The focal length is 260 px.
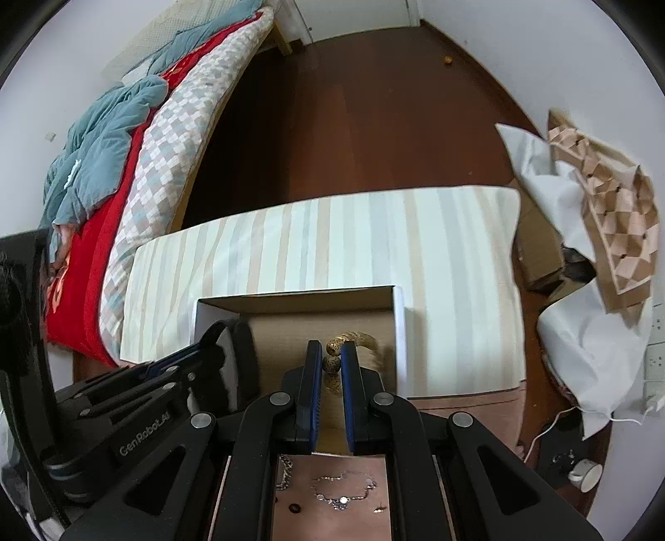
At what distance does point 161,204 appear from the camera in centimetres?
42.8

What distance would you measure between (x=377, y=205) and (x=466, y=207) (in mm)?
101

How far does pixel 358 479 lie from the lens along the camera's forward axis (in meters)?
0.20

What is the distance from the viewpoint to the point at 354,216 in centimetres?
27.4

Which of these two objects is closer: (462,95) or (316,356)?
(316,356)

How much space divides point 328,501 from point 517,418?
207mm

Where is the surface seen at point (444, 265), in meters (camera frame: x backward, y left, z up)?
(-0.232, -0.111, 0.018)

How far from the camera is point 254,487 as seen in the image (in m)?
0.04

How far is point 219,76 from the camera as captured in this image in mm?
597

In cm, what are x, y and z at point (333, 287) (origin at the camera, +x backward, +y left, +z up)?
(-25.9, -0.3, -0.4)

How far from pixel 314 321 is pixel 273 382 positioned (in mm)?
77

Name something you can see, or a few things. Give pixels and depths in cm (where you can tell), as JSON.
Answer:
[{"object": "open cardboard box", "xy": [400, 324], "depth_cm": 16.1}, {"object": "tan beaded bracelet", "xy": [356, 338]}, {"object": "thin silver bracelet", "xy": [345, 492]}]

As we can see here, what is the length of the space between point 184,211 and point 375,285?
522 mm

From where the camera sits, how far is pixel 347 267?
26.0cm

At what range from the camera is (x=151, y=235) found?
0.41m

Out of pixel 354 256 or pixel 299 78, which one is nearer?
pixel 354 256

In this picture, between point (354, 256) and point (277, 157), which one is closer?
point (354, 256)

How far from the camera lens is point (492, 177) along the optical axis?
2.263 ft
